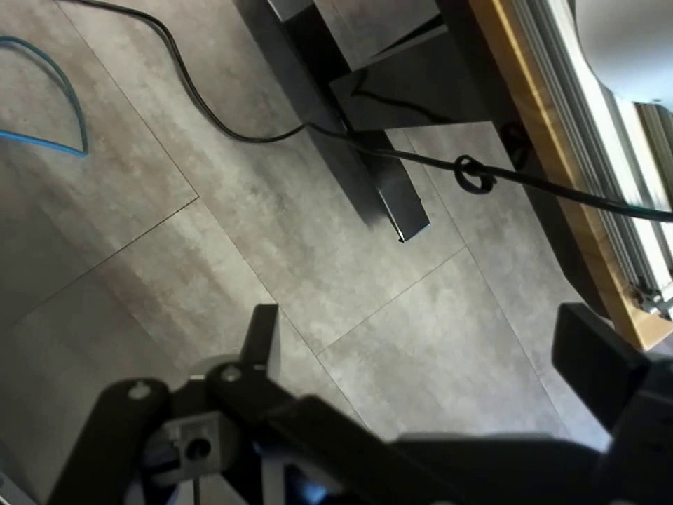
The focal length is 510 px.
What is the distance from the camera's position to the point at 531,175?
50.3 cm

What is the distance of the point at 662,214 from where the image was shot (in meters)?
0.42

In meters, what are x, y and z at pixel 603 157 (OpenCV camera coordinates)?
(0.210, -0.075, 0.411)

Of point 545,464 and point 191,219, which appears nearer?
point 545,464

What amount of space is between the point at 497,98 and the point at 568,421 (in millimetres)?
1181

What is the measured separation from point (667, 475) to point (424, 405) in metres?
1.23

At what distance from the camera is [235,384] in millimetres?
110

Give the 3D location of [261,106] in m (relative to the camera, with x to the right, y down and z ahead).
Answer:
(-0.150, -0.289, 1.015)

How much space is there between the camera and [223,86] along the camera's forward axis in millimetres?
990

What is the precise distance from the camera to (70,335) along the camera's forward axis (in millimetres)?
953

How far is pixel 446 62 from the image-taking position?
574 mm

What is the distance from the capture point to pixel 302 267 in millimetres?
1100

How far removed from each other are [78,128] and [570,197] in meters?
0.85

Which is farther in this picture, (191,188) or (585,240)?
(191,188)

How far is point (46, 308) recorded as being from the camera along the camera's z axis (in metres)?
0.93

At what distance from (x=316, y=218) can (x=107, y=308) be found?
44.8 centimetres

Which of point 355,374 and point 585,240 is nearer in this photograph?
point 585,240

